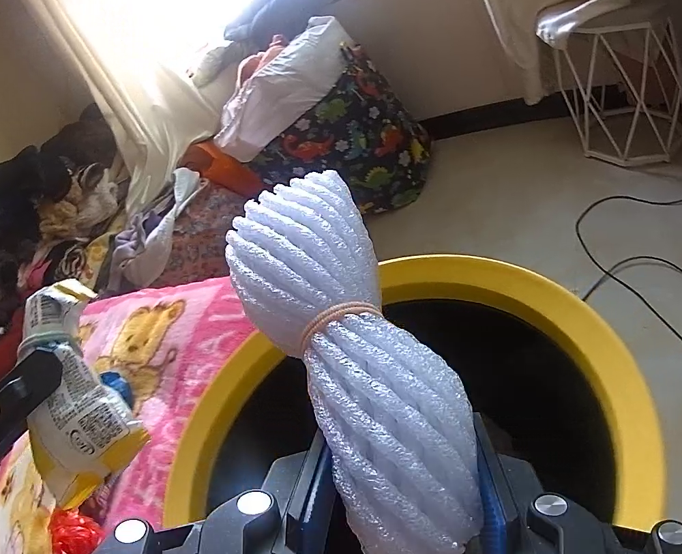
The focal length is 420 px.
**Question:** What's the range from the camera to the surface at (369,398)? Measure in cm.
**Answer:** About 9.2 centimeters.

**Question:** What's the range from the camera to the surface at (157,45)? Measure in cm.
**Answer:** About 147.8 centimeters.

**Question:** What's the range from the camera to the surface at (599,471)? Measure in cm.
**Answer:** About 15.0 centimeters.

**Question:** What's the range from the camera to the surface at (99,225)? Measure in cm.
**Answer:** About 166.5 centimeters.

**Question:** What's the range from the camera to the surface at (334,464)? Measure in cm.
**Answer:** About 9.3 centimeters.

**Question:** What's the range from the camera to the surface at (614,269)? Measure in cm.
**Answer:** About 73.5 centimeters.

